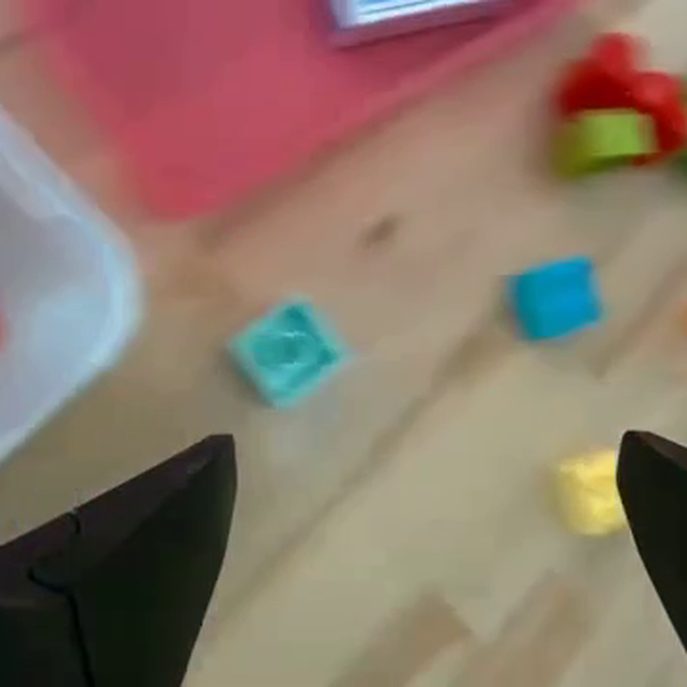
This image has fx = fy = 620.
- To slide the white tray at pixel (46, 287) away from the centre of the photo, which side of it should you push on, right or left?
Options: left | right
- right
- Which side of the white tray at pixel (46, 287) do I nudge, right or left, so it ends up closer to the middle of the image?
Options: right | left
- left
